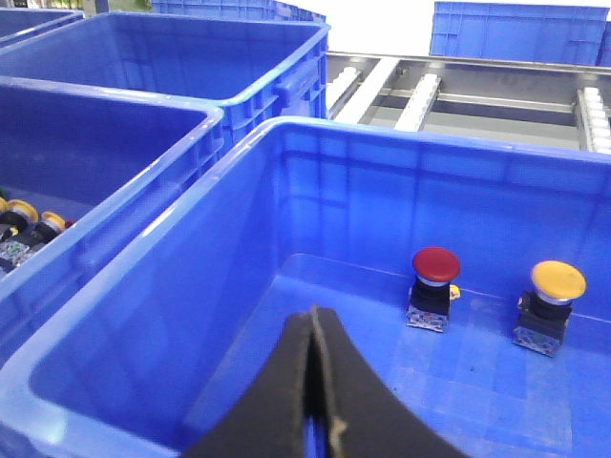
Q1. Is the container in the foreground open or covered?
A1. The container in the foreground is open.

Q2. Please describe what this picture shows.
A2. The picture shows several blue plastic bins, the nearest of which holds one red-topped and one yellow-topped component with black bodies, while a dark gripper is visible at the bottom edge.

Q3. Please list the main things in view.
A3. Blue bins, push-button-like components, metal rollers, dark gripper

Q4. Compute the depth of the point at (546, 112) in camera coordinates.
A4. 83.2 cm

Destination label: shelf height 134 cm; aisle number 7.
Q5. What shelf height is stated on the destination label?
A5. The stated shelf height is 134 cm.

Q6. Determine whether the red button seen at (434, 287) or the point at (27, 232) is closer to the camera.
A6. the red button seen at (434, 287)

